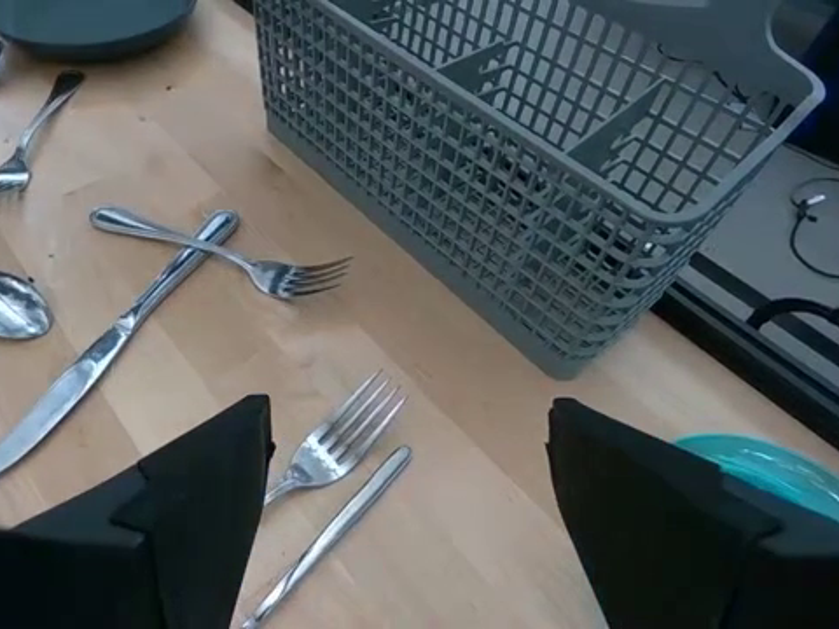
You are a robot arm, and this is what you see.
Turn the picture upside down. Is the knife at [84, 373] now to the right or left of the silver utensil at [282, 280]?
Answer:
right
If the image is rotated 180 degrees, which side of the knife at [84, 373] does the silver utensil at [282, 280] end up on: left or right?
Answer:
left
